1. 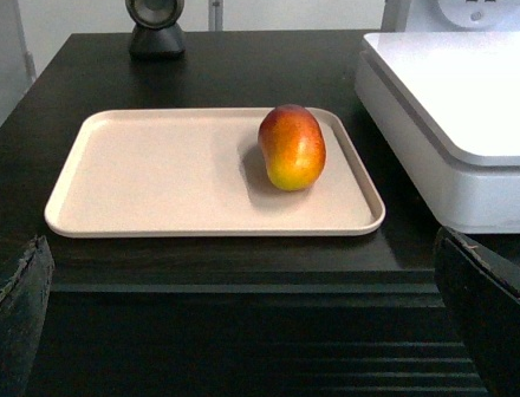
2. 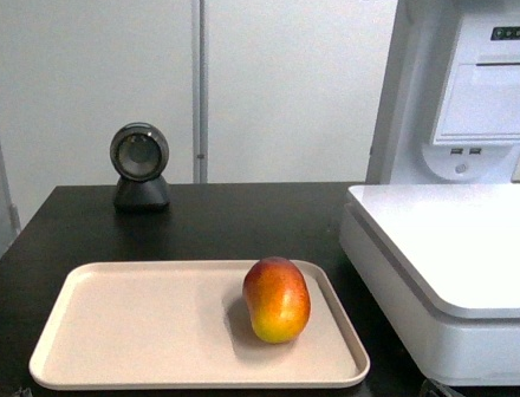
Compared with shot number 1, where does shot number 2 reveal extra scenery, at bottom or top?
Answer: Top
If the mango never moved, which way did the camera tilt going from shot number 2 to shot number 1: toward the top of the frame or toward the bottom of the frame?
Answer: Toward the bottom of the frame
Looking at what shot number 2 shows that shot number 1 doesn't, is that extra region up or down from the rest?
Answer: Up
